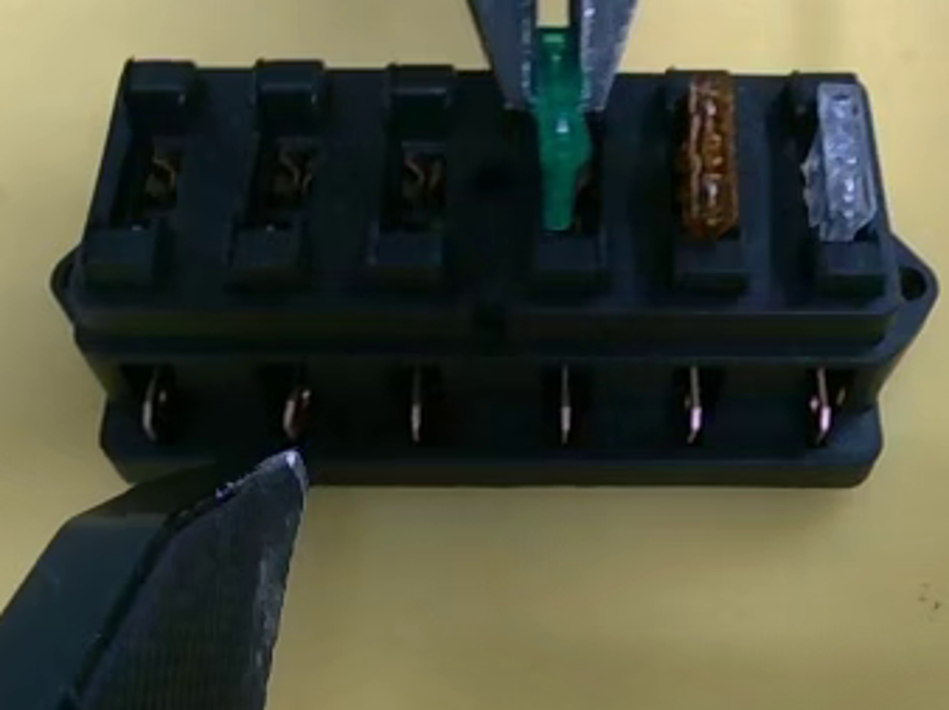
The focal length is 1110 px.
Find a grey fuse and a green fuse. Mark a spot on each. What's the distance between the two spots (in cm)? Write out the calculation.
Grey fuse: at (840, 164), depth ~ 12.1 cm
Green fuse: at (565, 150), depth ~ 11.2 cm
Gap across the image ~ 3.0 cm
Depth gap = 12.1 - 11.2 = 0.9 cm
Straight-line distance = sqrt(gap across the image**2 + depth gap**2) = sqrt(3.0**2 + 0.9**2) = 3.1 cm
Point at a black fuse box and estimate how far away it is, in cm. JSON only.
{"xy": [315, 265], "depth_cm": 11.7}
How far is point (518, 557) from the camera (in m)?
0.136
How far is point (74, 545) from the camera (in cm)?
7.3
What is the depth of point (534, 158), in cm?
12.4
